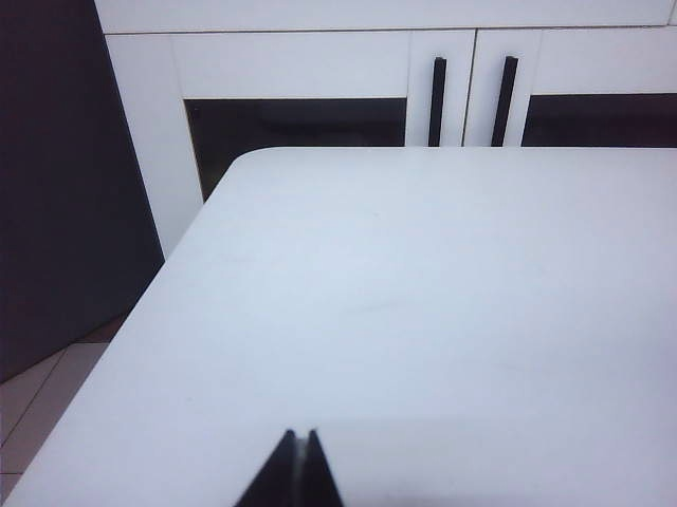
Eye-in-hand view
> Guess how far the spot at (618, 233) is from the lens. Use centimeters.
37.3
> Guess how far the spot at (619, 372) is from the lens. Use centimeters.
25.3
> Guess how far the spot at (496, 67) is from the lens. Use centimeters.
53.8
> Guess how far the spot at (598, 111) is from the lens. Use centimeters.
56.5
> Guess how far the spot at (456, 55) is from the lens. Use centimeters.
53.2
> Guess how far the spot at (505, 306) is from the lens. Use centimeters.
30.0
